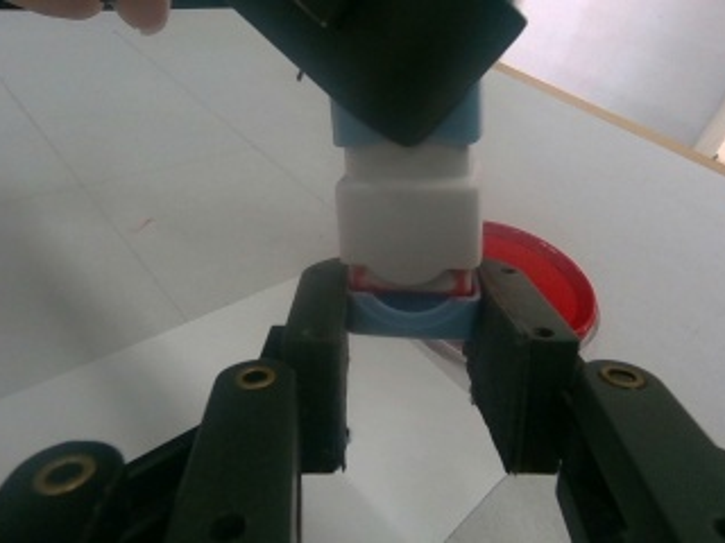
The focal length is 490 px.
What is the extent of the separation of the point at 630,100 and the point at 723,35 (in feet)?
0.86

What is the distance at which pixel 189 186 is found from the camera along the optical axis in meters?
0.23

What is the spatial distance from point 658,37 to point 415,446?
1.64 meters

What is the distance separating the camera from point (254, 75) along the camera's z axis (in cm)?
34.9

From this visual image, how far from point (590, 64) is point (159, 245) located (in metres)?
1.65

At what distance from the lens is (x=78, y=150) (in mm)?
243

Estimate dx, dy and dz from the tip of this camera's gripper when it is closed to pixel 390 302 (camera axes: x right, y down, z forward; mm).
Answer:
(-4, -1, -26)

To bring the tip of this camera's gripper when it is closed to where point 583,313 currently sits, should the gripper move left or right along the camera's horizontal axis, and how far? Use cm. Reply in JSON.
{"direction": "right", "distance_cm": 7.7}

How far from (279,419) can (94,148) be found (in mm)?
239

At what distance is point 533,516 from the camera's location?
141 mm

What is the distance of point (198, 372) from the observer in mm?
158

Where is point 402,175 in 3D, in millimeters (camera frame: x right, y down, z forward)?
(6, -15, 77)

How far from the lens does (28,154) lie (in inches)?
9.13

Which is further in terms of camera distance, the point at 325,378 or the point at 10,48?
the point at 10,48

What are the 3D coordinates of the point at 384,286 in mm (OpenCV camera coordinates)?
(4, 3, 86)

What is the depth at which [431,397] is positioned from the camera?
6.57 inches

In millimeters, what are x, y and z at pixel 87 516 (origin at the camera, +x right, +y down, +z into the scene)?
(-28, 25, 49)

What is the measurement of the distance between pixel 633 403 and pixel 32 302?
0.18m

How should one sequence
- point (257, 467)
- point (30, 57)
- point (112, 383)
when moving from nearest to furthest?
point (257, 467), point (112, 383), point (30, 57)

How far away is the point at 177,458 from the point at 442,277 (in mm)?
50

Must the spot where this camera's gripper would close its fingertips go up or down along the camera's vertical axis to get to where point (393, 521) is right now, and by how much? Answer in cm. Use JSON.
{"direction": "down", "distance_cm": 6.2}

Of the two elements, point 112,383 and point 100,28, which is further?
point 100,28

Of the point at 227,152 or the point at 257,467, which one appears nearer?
the point at 257,467

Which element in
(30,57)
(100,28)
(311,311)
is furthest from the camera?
(100,28)

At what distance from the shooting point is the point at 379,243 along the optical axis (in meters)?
0.08

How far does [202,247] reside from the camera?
20.5 cm

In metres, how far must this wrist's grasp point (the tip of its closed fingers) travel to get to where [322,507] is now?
0.06
